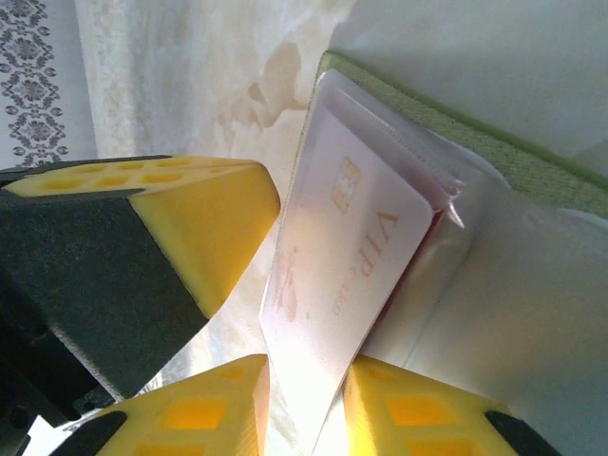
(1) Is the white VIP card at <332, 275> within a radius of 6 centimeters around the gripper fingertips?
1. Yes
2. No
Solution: 1. Yes
